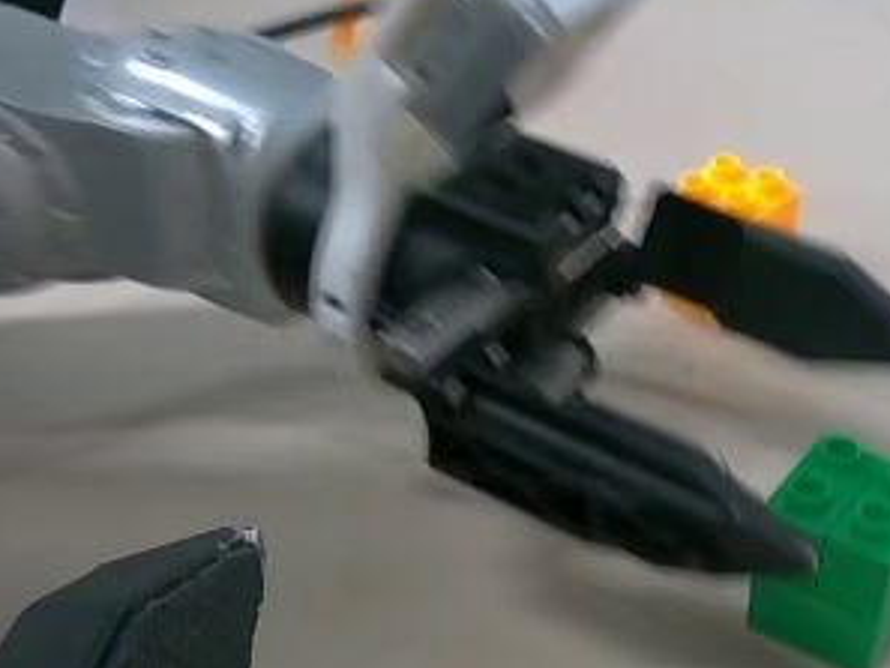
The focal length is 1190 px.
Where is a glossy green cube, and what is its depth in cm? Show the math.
Position in the image: (867, 504)
Edges: (802, 648), (886, 456)
Apparent size = √((886 - 802)² + (648 - 456)²) = 210 px
Physical size ≈ 4.6 cm
Distance from the camera = focal length × physical size / apparent size = 1190 × 4.6 / 210 = 26.1 cm
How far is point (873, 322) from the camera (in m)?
0.286
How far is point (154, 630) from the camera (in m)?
0.078
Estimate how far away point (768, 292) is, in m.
0.294
